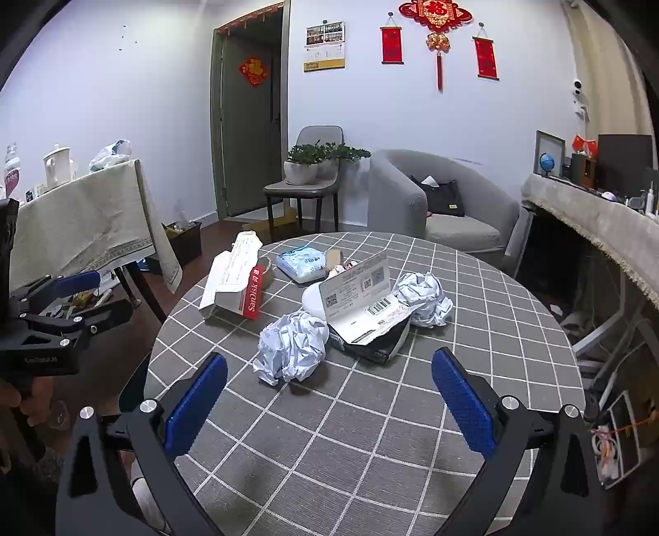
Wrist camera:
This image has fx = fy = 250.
Operator: What width must the gripper clear to close on the crumpled paper ball? No need to be exact.
Robot: 7 centimetres
Operator: Could you estimate how far the torn printed packet is from the camera? No need to be exact.
Robot: 24 centimetres
Operator: Measure the blue tissue pack near column 301, row 259 to the torn printed packet near column 363, row 305, straight line. No need to be exact.
Robot: 12 centimetres
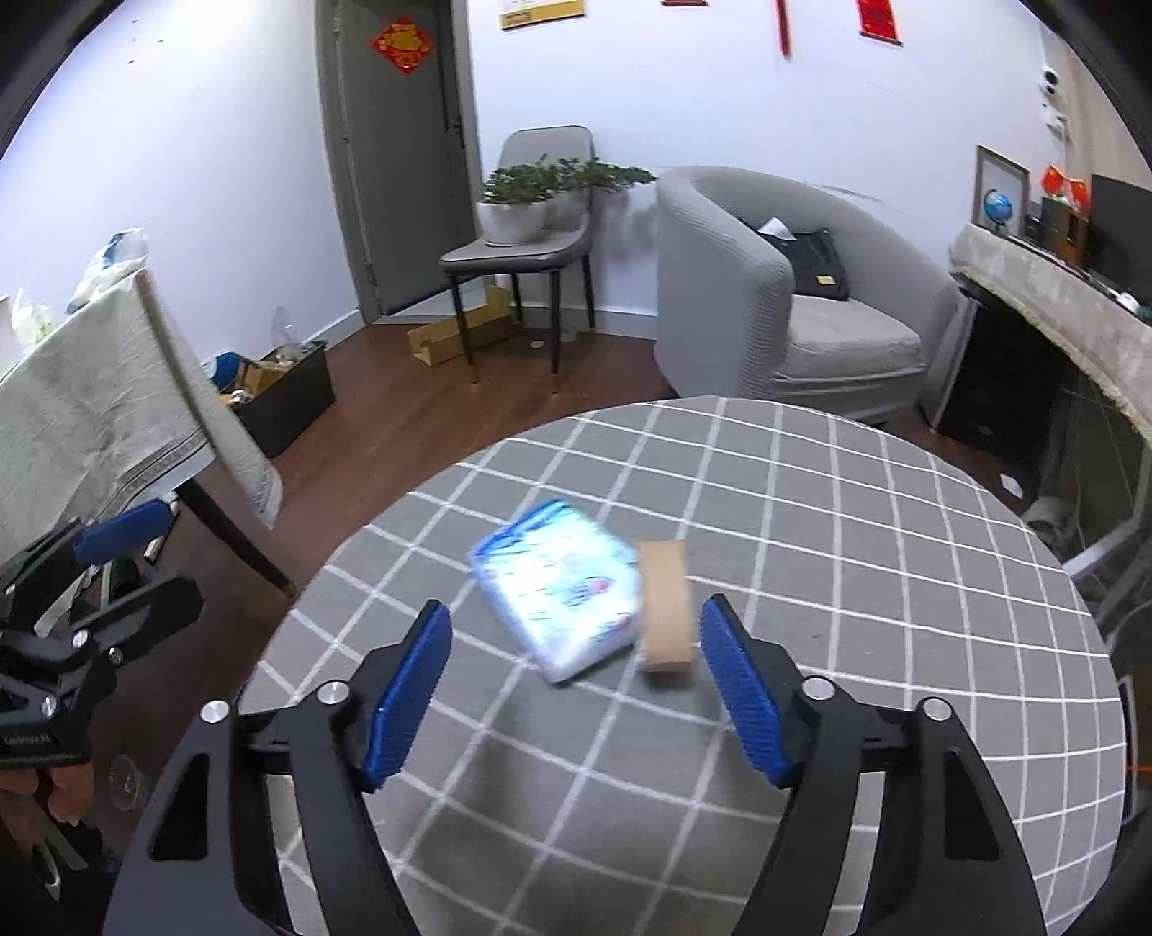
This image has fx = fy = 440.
Operator: What width must the gripper clear to close on the tissue pack? No need to be exact.
Robot: 6 centimetres
Operator: Could you estimate how far the round checked worktop is from the camera? No need to be exact.
Robot: 18 centimetres
Operator: Measure the round checked worktop near column 829, row 577 to the tissue pack near column 557, row 587, straight line. No need to be exact.
Robot: 13 centimetres
